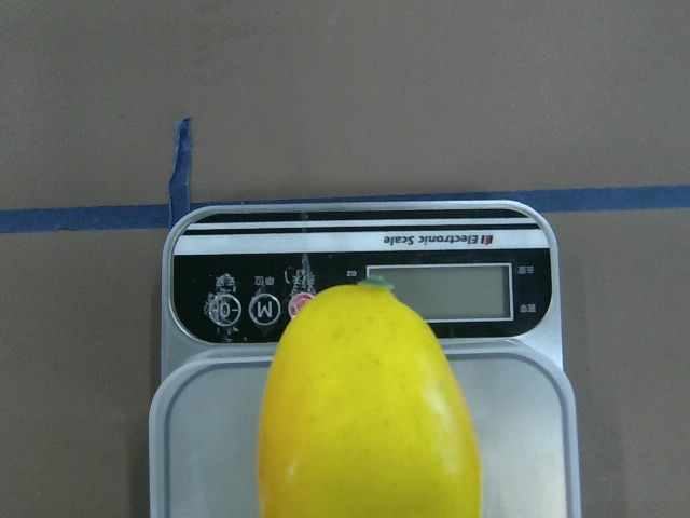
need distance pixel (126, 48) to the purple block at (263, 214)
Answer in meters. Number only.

not in view

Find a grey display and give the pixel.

(437, 291)

